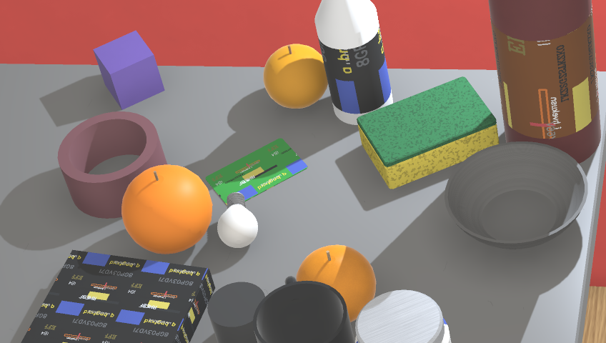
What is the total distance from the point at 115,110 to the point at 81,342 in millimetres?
330

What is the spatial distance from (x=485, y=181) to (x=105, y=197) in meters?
0.35

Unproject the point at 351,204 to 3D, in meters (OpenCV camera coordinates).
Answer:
(0.045, 0.030, 1.552)

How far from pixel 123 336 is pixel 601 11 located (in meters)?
0.82

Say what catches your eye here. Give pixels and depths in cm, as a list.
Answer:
- mug (303, 314): 137.3 cm
- cube (128, 69): 167.9 cm

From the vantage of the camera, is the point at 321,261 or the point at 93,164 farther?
the point at 93,164

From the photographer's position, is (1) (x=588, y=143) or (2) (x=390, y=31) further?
(2) (x=390, y=31)

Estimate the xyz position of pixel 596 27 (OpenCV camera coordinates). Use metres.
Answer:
(0.351, -0.172, 2.015)

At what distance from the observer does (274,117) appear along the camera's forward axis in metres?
1.66

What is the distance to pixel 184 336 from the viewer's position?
1451 mm

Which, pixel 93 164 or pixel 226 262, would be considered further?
pixel 93 164

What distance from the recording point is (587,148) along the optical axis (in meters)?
1.53

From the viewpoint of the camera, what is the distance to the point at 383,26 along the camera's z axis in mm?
2086

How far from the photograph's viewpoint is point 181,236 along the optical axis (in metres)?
1.50

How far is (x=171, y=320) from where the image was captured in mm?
1451

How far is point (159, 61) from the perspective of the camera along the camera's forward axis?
87.16 inches

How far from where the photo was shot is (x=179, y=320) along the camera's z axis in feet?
4.76

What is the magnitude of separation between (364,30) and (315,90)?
10.2 cm
